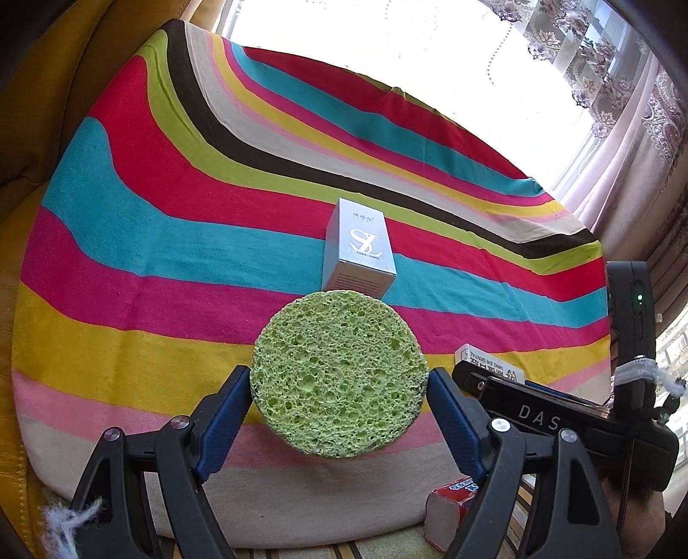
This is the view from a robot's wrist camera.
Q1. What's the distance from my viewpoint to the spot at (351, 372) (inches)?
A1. I'd estimate 4.2 in.

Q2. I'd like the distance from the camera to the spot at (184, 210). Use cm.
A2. Estimated at 18.4 cm.

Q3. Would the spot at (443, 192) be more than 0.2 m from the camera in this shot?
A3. Yes.

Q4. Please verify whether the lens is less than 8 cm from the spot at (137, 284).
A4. No.

